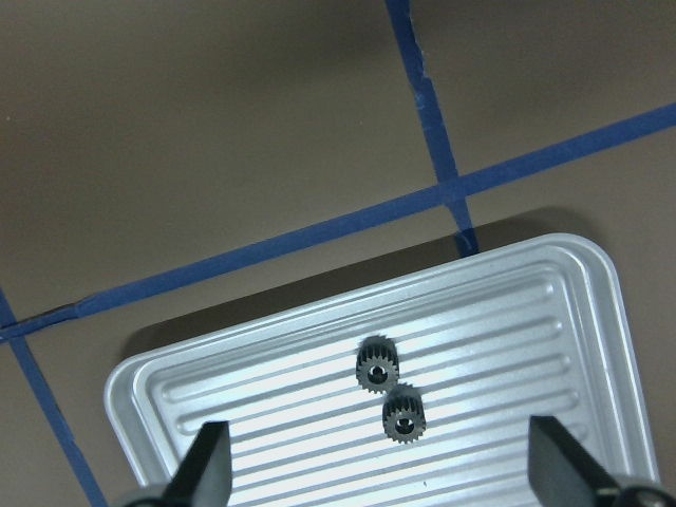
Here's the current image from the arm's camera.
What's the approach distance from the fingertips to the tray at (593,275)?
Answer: 0.075 metres.
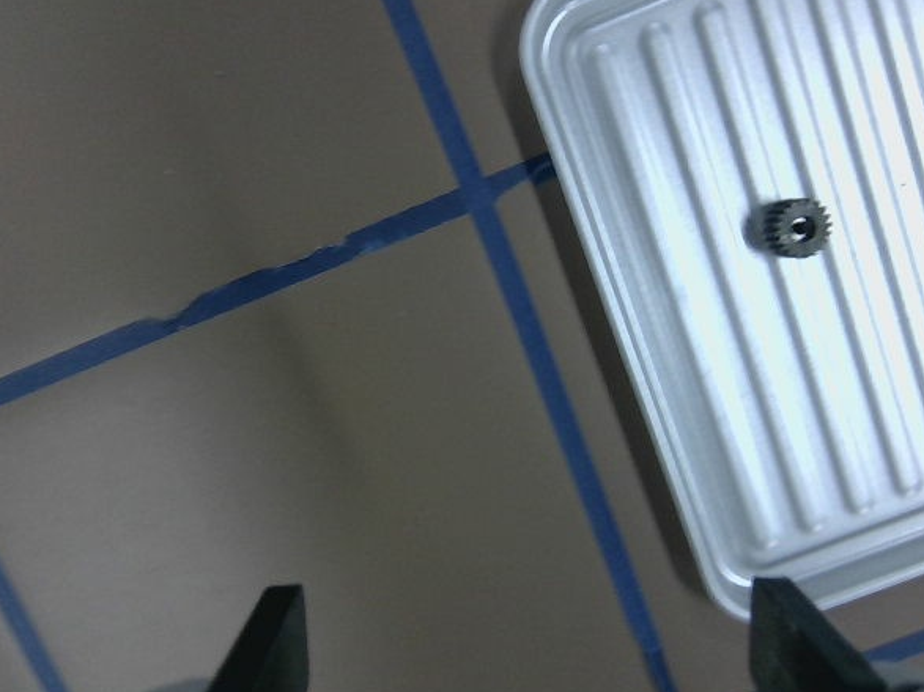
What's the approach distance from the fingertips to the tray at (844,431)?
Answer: 0.128 metres.
